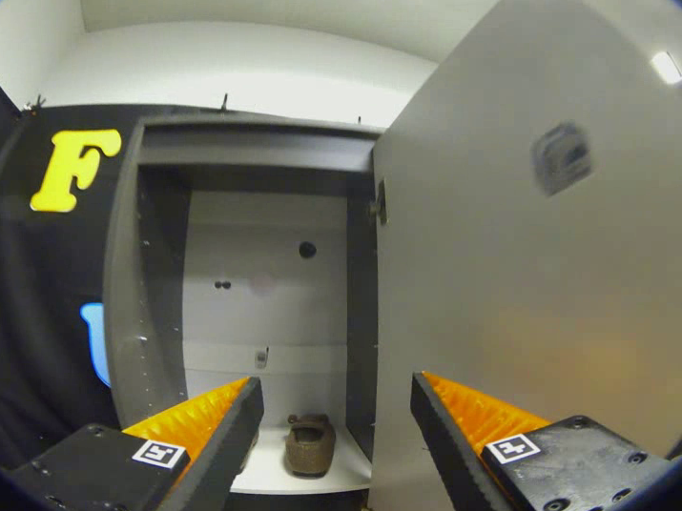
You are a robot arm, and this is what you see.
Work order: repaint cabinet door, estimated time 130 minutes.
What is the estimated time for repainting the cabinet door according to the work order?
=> The estimated time is 130 minutes.
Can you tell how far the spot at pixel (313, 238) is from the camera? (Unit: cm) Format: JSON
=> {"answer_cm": 62.2}
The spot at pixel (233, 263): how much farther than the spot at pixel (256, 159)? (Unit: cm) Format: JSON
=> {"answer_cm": 22.9}
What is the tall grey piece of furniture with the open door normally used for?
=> Storing things
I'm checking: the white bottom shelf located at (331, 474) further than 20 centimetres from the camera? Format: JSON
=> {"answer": true}
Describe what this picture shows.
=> A gripper with two orange-padded fingers faces an open grey cabinet that holds a brown object at the bottom, with a black backdrop beside it.
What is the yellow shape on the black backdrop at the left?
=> A letter F
